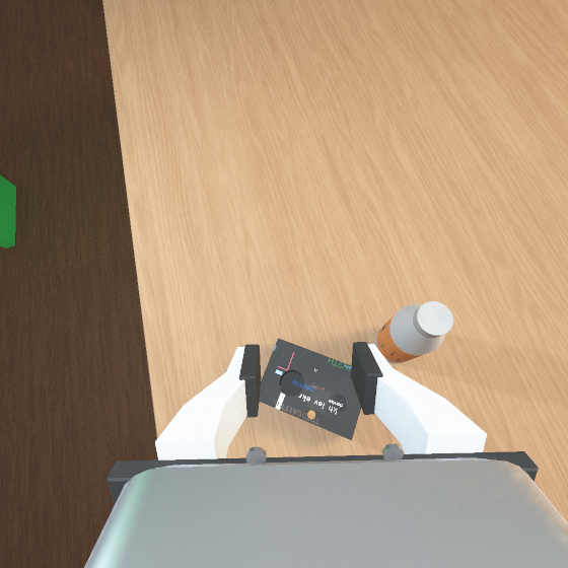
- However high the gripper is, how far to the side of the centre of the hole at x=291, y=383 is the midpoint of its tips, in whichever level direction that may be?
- About 0.02 m.
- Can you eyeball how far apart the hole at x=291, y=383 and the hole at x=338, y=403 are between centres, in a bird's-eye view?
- About 0.06 m.
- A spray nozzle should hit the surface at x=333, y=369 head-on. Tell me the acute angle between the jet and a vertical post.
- About 0 deg.
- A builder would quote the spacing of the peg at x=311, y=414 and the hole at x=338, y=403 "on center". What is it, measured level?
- About 0.03 m.
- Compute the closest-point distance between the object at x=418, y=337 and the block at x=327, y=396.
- About 0.03 m.
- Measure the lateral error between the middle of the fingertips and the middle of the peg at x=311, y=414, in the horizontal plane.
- About 0.03 m.
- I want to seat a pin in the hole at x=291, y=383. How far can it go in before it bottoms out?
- About 0.02 m.
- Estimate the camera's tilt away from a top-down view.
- About 20 deg.
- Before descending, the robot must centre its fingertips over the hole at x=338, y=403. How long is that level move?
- About 0.04 m.
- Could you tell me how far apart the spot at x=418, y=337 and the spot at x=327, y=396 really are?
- About 0.13 m.
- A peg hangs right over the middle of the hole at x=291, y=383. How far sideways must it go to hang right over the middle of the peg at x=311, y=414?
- About 0.04 m.
